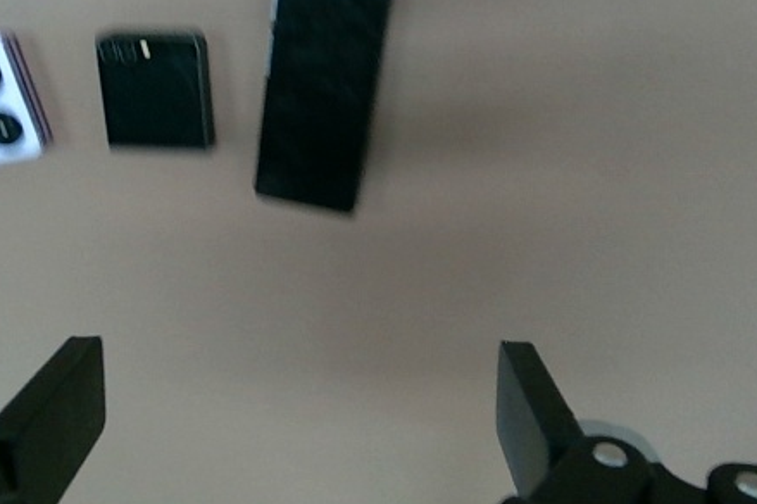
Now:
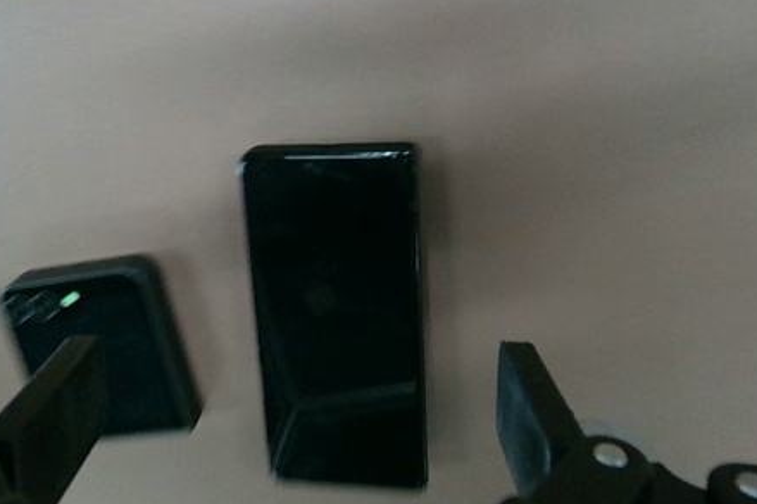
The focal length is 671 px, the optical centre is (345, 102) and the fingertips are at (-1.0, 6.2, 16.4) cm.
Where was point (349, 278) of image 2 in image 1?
[332, 66]
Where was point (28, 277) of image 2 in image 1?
[117, 30]
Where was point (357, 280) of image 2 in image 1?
[338, 68]
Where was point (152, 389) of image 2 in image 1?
[191, 120]
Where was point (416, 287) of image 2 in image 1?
[375, 79]
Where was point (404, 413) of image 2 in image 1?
[350, 159]
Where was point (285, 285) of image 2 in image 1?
[291, 64]
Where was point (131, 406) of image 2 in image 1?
[173, 129]
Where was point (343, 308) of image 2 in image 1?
[324, 87]
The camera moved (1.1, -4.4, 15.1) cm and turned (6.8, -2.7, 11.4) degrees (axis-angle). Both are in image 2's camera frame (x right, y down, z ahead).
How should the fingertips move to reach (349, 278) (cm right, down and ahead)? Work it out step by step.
Same point in image 1: (332, 66)
Lens distortion: small
Corrected for the turn = (332, 66) rotated by (-6.8, 2.7, -11.4) degrees = (365, 145)
Shift in y = 145 − 278 = -133 px
Pixels from centre = 145 − 102 = 43 px
Depth = (focal length × move down − pixels from centre × move ahead) ÷ shift = (671 × (-4.4) − 43 × 15.1) ÷ (-133) = (-2952.4 − 649.3) ÷ (-133) = -3601.7 ÷ (-133) = 27.1 cm
Right of the camera = (x − centre x) × depth ÷ focal length = (349 − 345) × 27.1 ÷ 671 = 0.2 cm
Down from the camera = (y − centre y) × depth ÷ focal length = (278 − 102) × 27.1 ÷ 671 = 7.1 cm
Offset = (right, down, depth) − fingertips = (0.2, 7.1, 27.1) − (-1.0, 6.2, 16.4) = (1.2, 0.9, 10.7) cm
Between the fingers? no
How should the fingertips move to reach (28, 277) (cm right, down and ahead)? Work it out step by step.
Same point in image 1: (117, 30)
Lens distortion: small
Corrected for the turn = (117, 30) rotated by (-6.8, 2.7, -11.4) degrees = (150, 152)
Shift in y = 152 − 277 = -125 px
Pixels from centre = 152 − 102 = 50 px
Depth = (focal length × move down − pixels from centre × move ahead) ÷ shift = (671 × (-4.4) − 50 × 15.1) ÷ (-125) = (-2952.4 − 755) ÷ (-125) = -3707.4 ÷ (-125) = 29.7 cm
Right of the camera = (x − centre x) × depth ÷ focal length = (28 − 345) × 29.7 ÷ 671 = -14.0 cm
Down from the camera = (y − centre y) × depth ÷ focal length = (277 − 102) × 29.7 ÷ 671 = 7.7 cm
Offset = (right, down, depth) − fingertips = (-14.0, 7.7, 29.7) − (-1.0, 6.2, 16.4) = (-13.0, 1.5, 13.3) cm
Between the fingers? no
